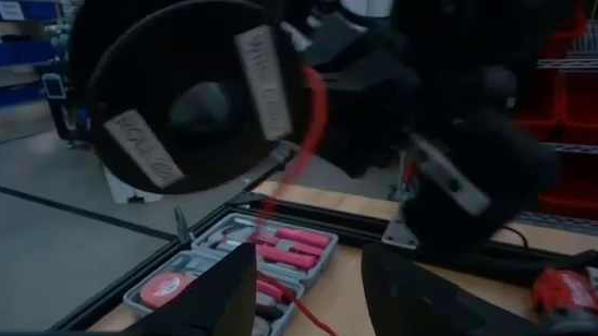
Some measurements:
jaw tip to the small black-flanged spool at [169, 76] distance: 66 mm
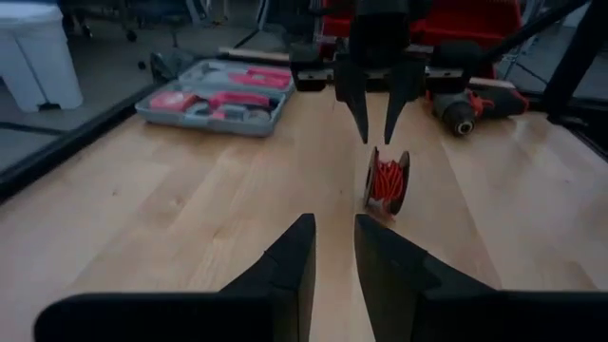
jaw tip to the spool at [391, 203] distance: 215 mm
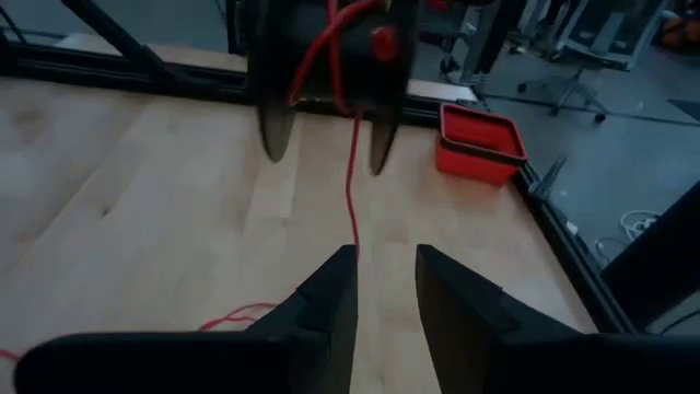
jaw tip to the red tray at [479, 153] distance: 377 mm
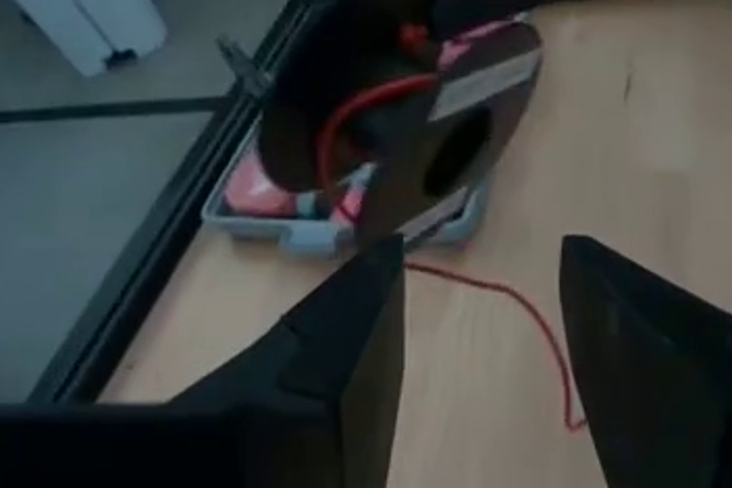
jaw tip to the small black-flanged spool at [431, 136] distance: 45 mm
